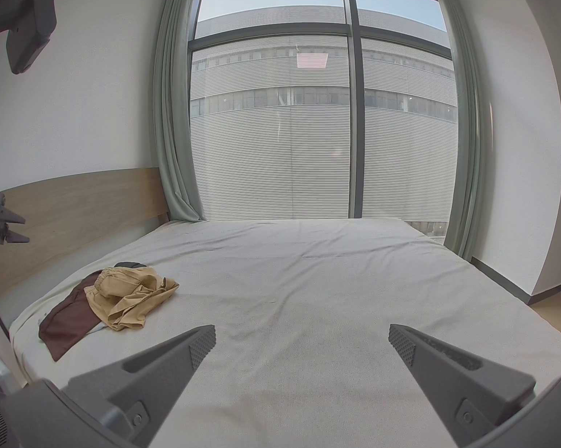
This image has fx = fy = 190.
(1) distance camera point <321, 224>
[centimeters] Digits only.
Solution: 128.0
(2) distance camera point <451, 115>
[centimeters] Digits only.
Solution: 110.8
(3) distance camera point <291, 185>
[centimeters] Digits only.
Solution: 154.9
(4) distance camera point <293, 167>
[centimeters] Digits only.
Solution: 151.3
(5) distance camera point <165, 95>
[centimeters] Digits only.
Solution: 122.1
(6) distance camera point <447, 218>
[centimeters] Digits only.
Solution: 133.3
